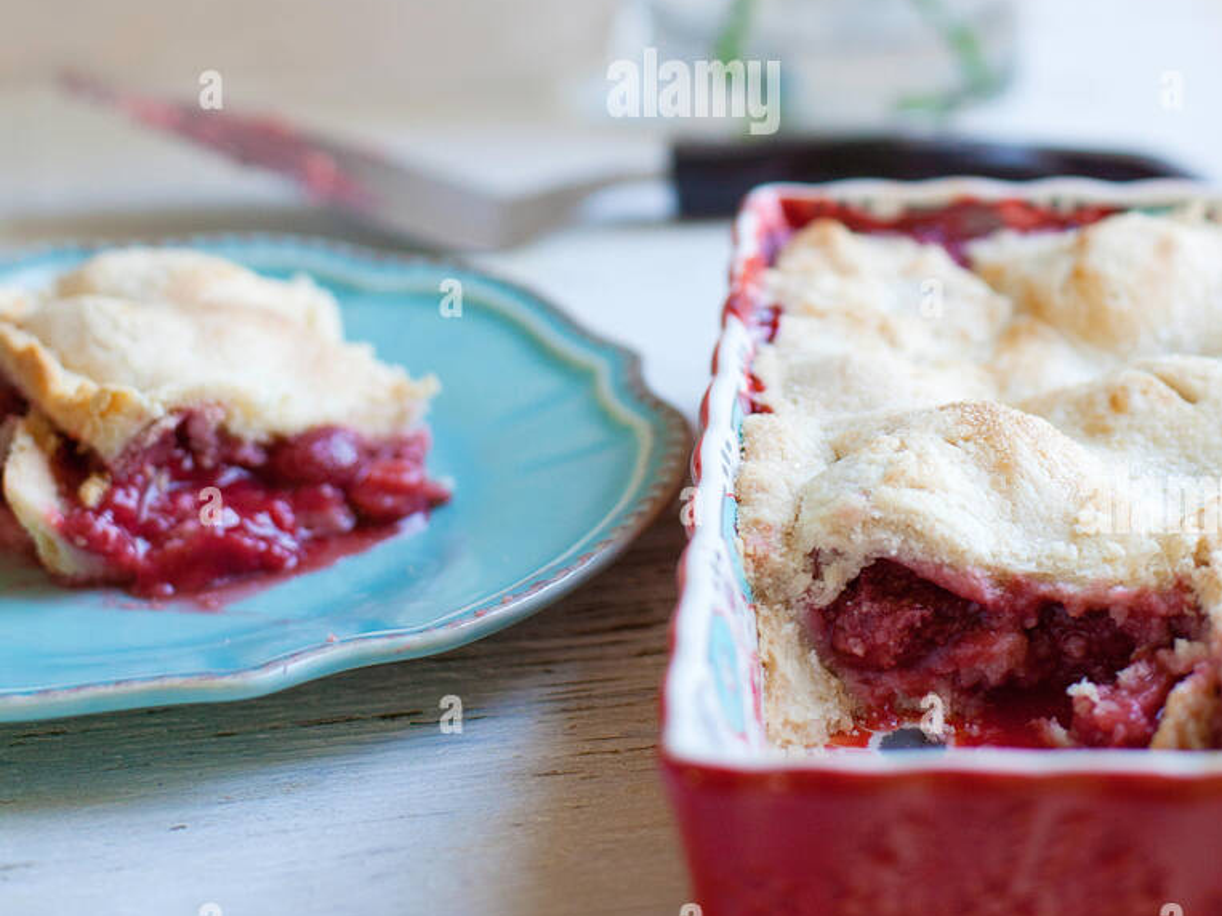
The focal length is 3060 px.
What's the biggest dimension of the knife? Roughly is fine. Write numbers in words. -> Twenty-seven centimetres.
What's the depth to the knife? Roughly is fine. Write numbers in words. -> Seventy-three centimetres.
How long is the black knife handle, measured along its longest visible side? Roughly is fine. Write numbers in words. -> Twelve centimetres.
